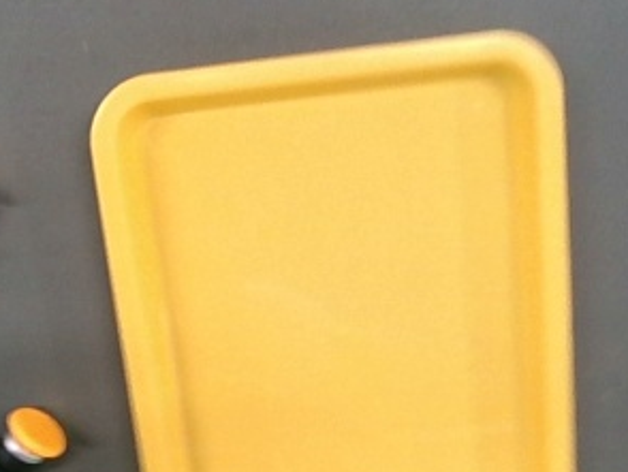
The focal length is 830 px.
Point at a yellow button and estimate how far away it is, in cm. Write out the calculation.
Position in the image: (30, 426)
Opposite edges: (16, 411), (60, 454)
Size in pixels = √((60 - 16)² + (454 - 411)²) = 62 px
True size ≈ 3.9 cm
Distance from the camera = focal length × true size / size in pixels = 830 × 3.9 / 62 = 52.2 cm
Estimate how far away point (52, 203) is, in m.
0.51
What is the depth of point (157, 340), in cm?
51.5
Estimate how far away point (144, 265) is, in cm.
49.7
